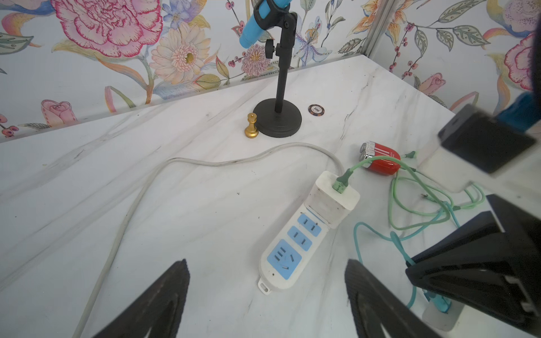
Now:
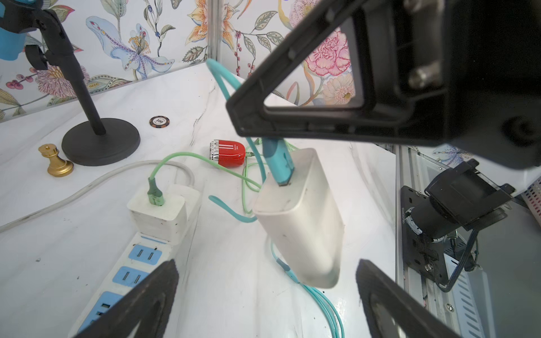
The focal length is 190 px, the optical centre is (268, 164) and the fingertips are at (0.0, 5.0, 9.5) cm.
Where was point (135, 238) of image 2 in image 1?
[302, 208]
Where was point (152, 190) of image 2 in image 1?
[343, 179]
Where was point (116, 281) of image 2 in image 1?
[289, 236]
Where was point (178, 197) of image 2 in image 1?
[354, 191]
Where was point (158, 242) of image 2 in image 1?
[318, 219]
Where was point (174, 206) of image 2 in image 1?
[351, 198]
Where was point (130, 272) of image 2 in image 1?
[299, 233]
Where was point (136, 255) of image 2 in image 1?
[302, 222]
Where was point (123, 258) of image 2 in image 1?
[294, 220]
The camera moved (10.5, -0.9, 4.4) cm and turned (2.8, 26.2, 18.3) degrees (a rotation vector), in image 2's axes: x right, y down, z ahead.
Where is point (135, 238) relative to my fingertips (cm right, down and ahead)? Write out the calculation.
In image 1: (302, 208)
Lens distortion: small
Without the rotation = (302, 208) rotated by (-2.8, -26.2, -18.3) degrees = (229, 219)
Shift in x = 229 − 135 = 94 px
Pixels from centre = 229 − 268 = -39 px
Depth = (focal length × move right − pixels from centre × move ahead) / shift = (190 × 10.5 − (-39) × 4.4) / 94 = (1995 − (-171.6)) / 94 = 2166.6 / 94 = 23.0 cm
Right of the camera ≈ -16.0 cm
Down from the camera ≈ 8.5 cm
From the fingertips = (right, down, depth) − fingertips = (-16.0, 8.5, 23.0) − (0.0, 5.0, 9.5) = (-16.0, 3.5, 13.5) cm
Between the fingers? no
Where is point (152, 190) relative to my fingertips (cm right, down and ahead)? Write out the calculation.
In image 1: (343, 179)
Lens distortion: small
Without the rotation = (343, 179) rotated by (-2.8, -26.2, -18.3) degrees = (256, 178)
Shift in x = 256 − 152 = 104 px
Pixels from centre = 256 − 268 = -12 px
Depth = (focal length × move right − pixels from centre × move ahead) / shift = (190 × 10.5 − (-12) × 4.4) / 104 = (1995 − (-52.8)) / 104 = 2047.8 / 104 = 19.7 cm
Right of the camera = (x − centre x) × depth / focal length = (152 − 268) × 19.7 / 190 = -12.0 cm
Down from the camera = (y − centre y) × depth / focal length = (190 − 164) × 19.7 / 190 = 2.7 cm
From the fingertips = (right, down, depth) − fingertips = (-12.0, 2.7, 19.7) − (0.0, 5.0, 9.5) = (-12.0, -2.3, 10.2) cm
Between the fingers? no
